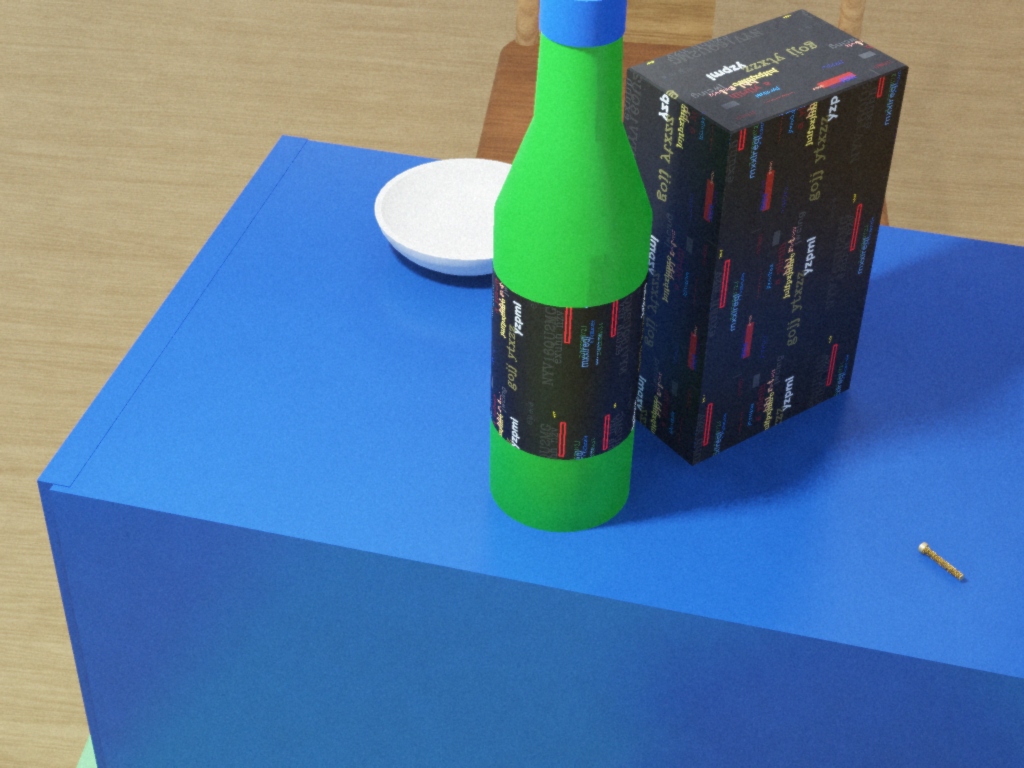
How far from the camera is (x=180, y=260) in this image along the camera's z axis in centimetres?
246.1

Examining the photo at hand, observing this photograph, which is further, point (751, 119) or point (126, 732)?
point (126, 732)

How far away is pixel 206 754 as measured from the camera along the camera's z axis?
2.619 feet

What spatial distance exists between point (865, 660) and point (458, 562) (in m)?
0.165

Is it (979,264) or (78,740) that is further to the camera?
(78,740)

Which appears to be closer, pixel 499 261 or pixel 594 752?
pixel 499 261

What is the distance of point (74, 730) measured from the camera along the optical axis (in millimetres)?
1777

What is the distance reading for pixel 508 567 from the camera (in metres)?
0.680

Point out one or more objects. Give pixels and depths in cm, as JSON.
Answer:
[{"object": "bolt", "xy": [940, 560], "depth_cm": 68.3}, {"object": "box", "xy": [757, 223], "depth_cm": 66.5}]

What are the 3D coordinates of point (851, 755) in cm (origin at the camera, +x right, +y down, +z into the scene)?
(13.9, 15.2, 68.8)

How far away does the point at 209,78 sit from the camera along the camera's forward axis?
289.2 centimetres

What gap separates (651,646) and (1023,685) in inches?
5.67

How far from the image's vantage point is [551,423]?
66.0 cm

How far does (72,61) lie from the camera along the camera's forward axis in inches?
115.34

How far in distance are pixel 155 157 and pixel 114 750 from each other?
198.3 cm

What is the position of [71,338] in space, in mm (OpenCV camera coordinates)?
(-605, -62, 2309)

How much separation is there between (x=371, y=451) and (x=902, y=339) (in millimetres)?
263

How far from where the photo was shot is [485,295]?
82.7 centimetres
